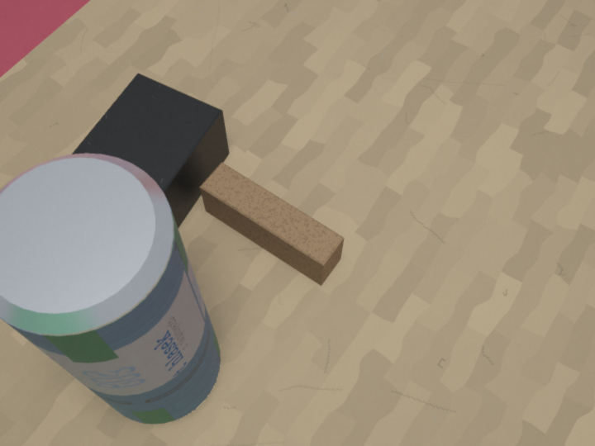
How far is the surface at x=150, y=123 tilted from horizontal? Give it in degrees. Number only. 0
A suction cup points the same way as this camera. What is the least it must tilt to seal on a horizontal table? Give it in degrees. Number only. 27
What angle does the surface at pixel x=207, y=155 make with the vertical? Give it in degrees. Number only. 0
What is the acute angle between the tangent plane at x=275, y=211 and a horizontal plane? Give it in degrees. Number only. 0
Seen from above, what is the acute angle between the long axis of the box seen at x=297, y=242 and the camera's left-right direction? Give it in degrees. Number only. 35
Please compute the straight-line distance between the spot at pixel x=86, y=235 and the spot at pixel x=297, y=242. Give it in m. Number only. 0.132
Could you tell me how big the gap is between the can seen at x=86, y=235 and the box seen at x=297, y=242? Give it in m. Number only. 0.045
